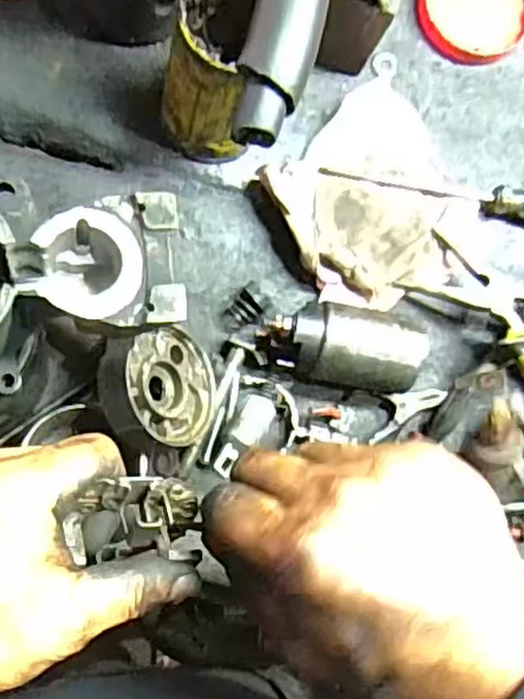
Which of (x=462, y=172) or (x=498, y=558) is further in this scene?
(x=462, y=172)

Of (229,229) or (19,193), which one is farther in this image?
(229,229)

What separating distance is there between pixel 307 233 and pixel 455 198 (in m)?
0.128

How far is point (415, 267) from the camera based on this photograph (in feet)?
1.846

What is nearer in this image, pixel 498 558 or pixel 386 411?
pixel 498 558

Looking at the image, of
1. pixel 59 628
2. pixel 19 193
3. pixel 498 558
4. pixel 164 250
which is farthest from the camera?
pixel 19 193

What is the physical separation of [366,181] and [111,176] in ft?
0.607

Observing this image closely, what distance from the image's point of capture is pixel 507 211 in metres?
0.584

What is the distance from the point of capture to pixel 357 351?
503mm

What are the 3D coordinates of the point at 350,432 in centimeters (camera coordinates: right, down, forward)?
(6.4, 6.2, 54.0)

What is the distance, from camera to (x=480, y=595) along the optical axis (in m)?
0.275

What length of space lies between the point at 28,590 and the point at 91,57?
42.1 cm

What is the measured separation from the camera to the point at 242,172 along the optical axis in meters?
0.556

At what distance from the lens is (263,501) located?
276mm

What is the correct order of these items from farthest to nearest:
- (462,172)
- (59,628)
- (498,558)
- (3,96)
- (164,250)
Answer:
(462,172), (3,96), (164,250), (498,558), (59,628)

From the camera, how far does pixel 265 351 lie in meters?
0.527

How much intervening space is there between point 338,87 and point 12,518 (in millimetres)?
445

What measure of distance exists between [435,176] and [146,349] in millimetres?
263

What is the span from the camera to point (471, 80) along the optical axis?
24.09 inches

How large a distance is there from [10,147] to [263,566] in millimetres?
397

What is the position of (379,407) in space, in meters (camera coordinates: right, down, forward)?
(0.086, 0.045, 0.555)

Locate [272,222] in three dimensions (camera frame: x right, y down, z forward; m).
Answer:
(0.006, -0.090, 0.558)

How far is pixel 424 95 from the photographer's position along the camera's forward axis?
0.601 meters
